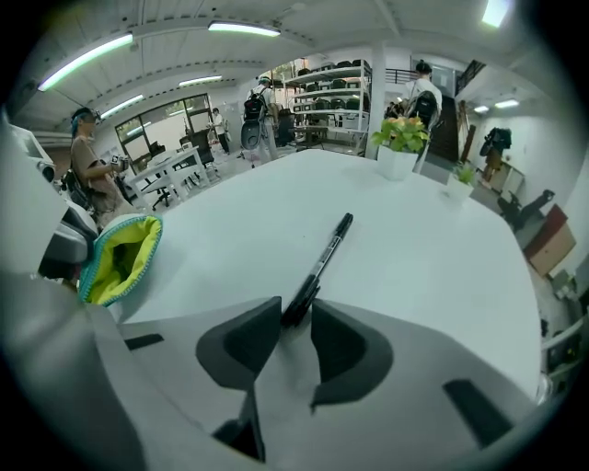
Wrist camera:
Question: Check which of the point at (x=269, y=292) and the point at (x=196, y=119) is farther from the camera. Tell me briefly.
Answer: The point at (x=196, y=119) lies farther out.

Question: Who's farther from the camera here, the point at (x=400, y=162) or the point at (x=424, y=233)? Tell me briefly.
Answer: The point at (x=400, y=162) is further away.

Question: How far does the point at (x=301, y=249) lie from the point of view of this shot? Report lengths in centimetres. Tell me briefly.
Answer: Roughly 15.3 centimeters from the viewpoint.

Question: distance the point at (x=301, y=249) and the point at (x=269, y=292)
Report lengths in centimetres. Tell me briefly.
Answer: I'd say 5.7 centimeters.

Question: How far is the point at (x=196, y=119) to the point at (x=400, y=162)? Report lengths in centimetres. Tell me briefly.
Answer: Roughly 634.4 centimeters in a straight line.

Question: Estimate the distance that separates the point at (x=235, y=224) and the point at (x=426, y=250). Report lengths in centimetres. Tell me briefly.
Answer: They're about 25.7 centimeters apart.

